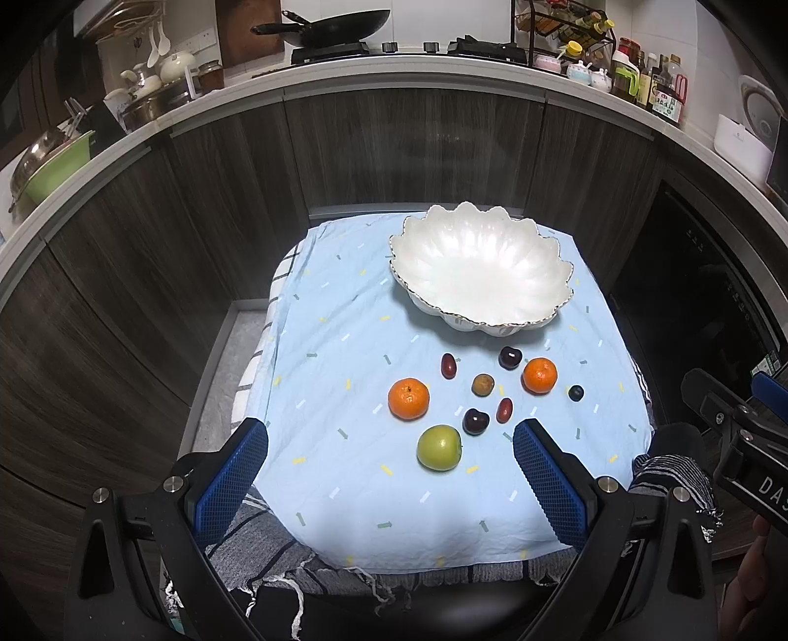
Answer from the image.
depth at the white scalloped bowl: 481 mm
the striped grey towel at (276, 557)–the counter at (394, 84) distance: 798 mm
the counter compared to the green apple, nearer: the green apple
